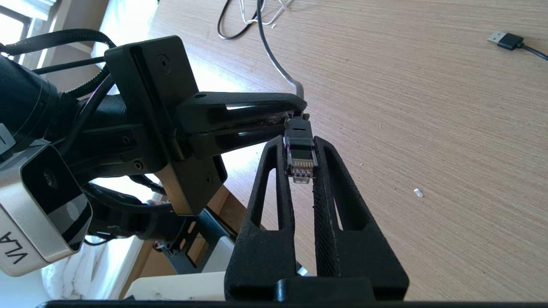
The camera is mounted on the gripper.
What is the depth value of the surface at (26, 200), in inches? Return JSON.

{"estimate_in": 3.9}

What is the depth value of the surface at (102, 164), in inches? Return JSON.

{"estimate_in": 6.4}

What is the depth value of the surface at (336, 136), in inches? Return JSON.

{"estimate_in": 15.9}

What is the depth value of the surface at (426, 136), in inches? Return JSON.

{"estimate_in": 12.7}

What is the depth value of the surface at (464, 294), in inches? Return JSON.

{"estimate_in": 10.8}

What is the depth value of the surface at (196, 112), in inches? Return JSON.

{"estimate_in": 6.0}

